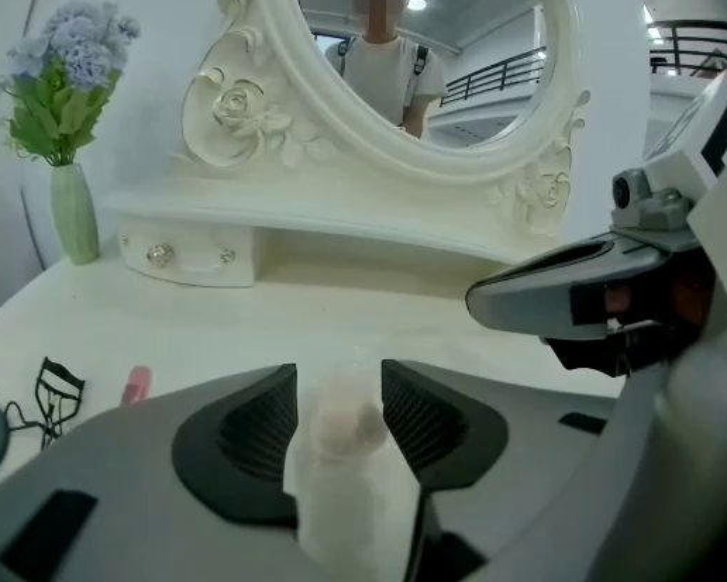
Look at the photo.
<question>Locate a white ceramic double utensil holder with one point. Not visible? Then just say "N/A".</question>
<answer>N/A</answer>
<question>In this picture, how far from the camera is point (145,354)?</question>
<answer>111 mm</answer>
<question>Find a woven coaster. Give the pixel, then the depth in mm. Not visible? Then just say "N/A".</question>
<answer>N/A</answer>
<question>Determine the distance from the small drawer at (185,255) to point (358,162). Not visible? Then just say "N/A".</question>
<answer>230 mm</answer>
